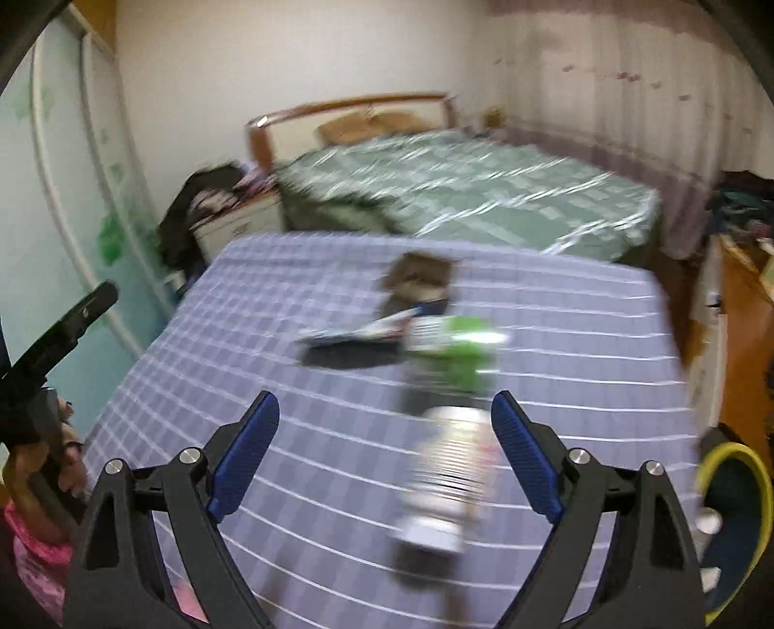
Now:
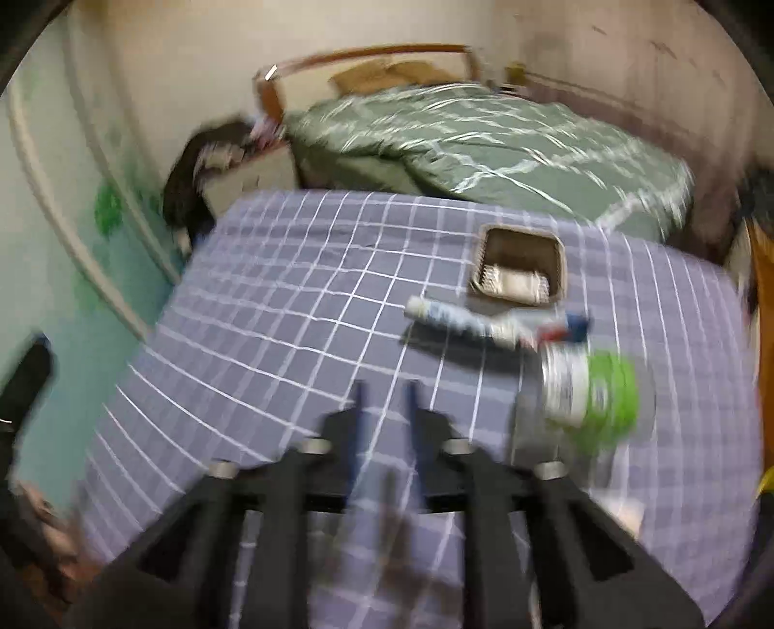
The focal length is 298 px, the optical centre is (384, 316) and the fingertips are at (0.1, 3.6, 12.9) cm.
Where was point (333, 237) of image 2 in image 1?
[303, 267]
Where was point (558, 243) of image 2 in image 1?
[456, 260]
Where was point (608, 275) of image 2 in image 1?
[513, 281]
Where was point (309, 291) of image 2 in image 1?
[278, 305]
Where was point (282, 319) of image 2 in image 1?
[254, 326]
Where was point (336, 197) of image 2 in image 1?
[310, 237]
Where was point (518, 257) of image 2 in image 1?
[427, 273]
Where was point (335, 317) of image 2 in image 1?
[296, 324]
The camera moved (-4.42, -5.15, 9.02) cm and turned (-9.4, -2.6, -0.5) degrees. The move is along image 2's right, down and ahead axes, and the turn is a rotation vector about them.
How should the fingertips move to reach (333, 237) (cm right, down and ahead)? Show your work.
Match in image 1: (303, 267)
Lens distortion: small
With the camera's turn undone = (303, 267) rotated by (9.4, 2.6, 0.5) degrees = (315, 215)
Parallax in y = 215 - 237 = -22 px
Pixels from centre = 215 - 316 = -101 px
Depth = (focal length × move down - pixels from centre × move ahead) / parallax = (298 × (-5.15) - (-101) × 9.02) / (-22) = (-1534.7 - (-911.02)) / (-22) = -623.68 / (-22) = 28.3 cm
Right of the camera ≈ -5.0 cm
Down from the camera ≈ -7.8 cm
From the fingertips = (right, down, depth) - fingertips = (-5.0, -7.8, 28.3) - (0.1, 3.6, 12.9) = (-5.1, -11.4, 15.4) cm
Would closing now pinch that exact spot? no
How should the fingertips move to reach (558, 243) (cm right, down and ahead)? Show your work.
Match in image 1: (456, 260)
Lens distortion: too large to triangulate
Depth ≈ 19.8 cm
Right of the camera ≈ 13.5 cm
Down from the camera ≈ -5.7 cm
From the fingertips = (right, down, depth) - fingertips = (13.5, -5.7, 19.8) - (0.1, 3.6, 12.9) = (13.4, -9.3, 6.9) cm
Would closing now pinch that exact spot? no
